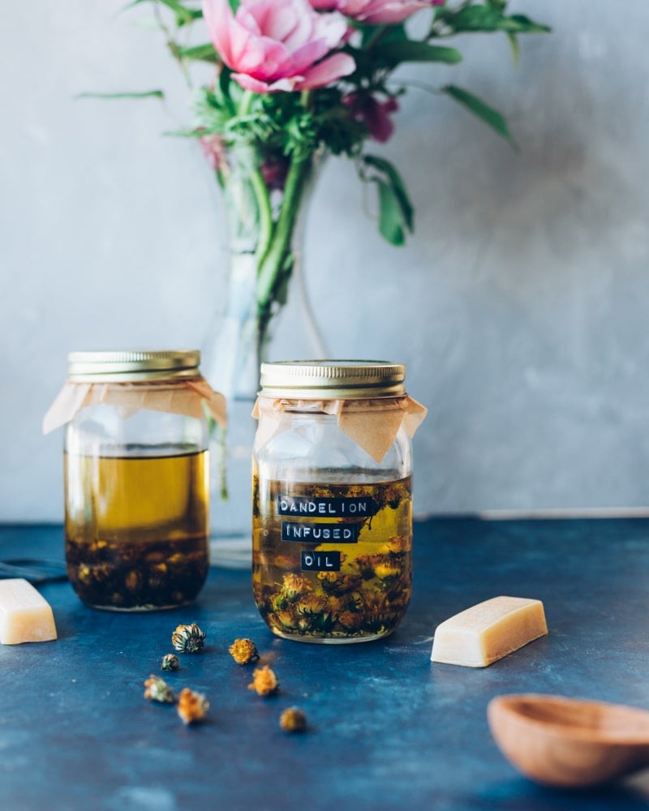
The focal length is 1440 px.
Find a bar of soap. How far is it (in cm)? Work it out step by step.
Location: (488, 631)
Opposite edges: (431, 654), (544, 612)
Apparent size = sqrt((544 - 431)^2 + (654 - 612)^2) = 121 px
True size: about 5.9 cm
Depth = focal length * true size / apparent size = 1440 * 5.9 / 121 = 70.2 cm
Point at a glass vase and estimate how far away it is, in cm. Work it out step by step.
Location: (253, 319)
Opposite edges: (227, 566), (272, 154)
Apparent size = sqrt((272 - 227)^2 + (566 - 154)^2) = 414 px
True size: about 25.1 cm
Depth = focal length * true size / apparent size = 1440 * 25.1 / 414 = 87.3 cm
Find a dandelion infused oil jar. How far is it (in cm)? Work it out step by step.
Location: (333, 499)
Opposite edges: (330, 642), (335, 360)
Apparent size = sqrt((335 - 330)^2 + (642 - 360)^2) = 282 px
True size: about 13.9 cm
Depth = focal length * true size / apparent size = 1440 * 13.9 / 282 = 71.0 cm
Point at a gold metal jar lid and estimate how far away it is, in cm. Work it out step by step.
Location: (333, 379)
Opposite edges: (262, 379), (405, 378)
Apparent size = sqrt((405 - 262)^2 + (379 - 378)^2) = 143 px
True size: about 6.9 cm
Depth = focal length * true size / apparent size = 1440 * 6.9 / 143 = 69.5 cm
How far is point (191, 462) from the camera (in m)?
0.790
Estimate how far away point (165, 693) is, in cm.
64.1
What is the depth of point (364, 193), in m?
1.015
